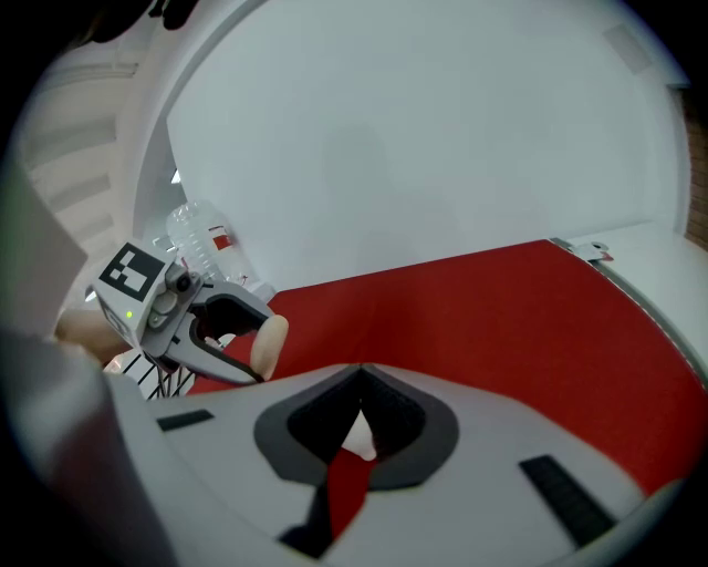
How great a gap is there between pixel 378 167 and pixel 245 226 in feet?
1.981

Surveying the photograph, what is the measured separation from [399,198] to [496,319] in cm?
40.2

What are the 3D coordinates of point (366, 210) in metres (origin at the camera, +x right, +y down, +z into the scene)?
(0.031, -0.223, 0.504)

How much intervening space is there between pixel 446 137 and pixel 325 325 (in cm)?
61.7

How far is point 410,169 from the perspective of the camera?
41.6 centimetres

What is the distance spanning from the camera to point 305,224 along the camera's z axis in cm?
57.3

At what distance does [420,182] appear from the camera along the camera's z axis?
1.395 feet

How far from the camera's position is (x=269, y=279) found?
0.752 meters

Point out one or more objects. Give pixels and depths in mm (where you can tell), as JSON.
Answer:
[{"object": "clear plastic bottle", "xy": [205, 238]}, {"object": "soap", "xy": [268, 344], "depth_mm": 139}]

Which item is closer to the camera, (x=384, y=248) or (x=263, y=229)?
(x=384, y=248)

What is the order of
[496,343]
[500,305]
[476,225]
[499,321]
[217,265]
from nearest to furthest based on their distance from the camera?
[496,343], [499,321], [500,305], [476,225], [217,265]

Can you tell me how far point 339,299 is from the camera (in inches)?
20.64

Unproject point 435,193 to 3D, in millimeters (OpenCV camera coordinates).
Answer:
(228, -258, 429)

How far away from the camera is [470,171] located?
37.0 centimetres

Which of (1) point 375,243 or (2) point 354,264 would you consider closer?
(1) point 375,243

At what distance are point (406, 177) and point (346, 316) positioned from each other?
42.8cm

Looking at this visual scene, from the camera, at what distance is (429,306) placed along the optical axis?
1.172ft

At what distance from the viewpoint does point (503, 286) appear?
0.309 metres
